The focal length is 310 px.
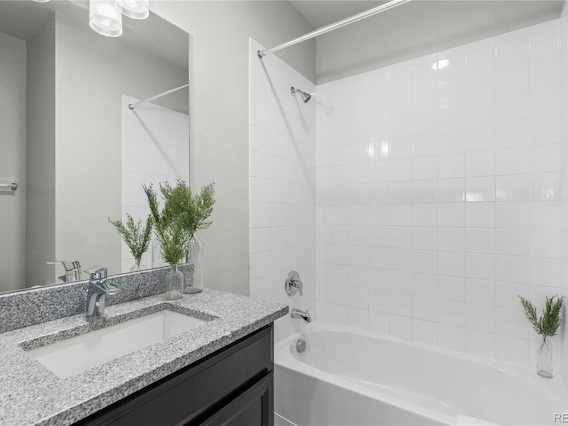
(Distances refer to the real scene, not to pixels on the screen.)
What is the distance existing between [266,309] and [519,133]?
1758 mm

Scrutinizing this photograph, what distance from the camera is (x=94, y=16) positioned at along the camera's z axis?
1.16m

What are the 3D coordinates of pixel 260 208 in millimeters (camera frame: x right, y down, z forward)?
(-144, -27, 1960)

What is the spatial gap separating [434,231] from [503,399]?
3.25ft

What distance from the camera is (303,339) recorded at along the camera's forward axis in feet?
7.15

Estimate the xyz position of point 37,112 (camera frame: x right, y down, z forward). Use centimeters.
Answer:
(-78, -32, 102)

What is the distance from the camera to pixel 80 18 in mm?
1151

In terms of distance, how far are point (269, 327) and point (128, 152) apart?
2.91 ft

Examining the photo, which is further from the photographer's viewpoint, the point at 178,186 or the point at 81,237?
the point at 178,186

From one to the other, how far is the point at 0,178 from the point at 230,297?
32.5 inches

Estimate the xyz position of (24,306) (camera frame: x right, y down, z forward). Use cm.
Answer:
(-78, 28, 98)

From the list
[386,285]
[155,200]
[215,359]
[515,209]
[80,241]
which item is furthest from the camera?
[386,285]

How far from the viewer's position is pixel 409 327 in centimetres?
210

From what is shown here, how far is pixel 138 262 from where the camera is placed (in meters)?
1.29

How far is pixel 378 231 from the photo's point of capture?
7.30 feet

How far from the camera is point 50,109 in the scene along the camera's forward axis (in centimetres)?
106

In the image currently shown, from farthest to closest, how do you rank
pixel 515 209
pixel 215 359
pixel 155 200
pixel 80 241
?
pixel 515 209, pixel 155 200, pixel 80 241, pixel 215 359

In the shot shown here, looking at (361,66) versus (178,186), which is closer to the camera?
(178,186)

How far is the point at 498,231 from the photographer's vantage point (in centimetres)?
181

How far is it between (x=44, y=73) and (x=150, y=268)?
77 centimetres

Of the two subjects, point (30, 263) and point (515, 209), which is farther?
point (515, 209)

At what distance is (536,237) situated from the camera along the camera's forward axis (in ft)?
5.60

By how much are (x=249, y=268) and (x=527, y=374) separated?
1.65 meters
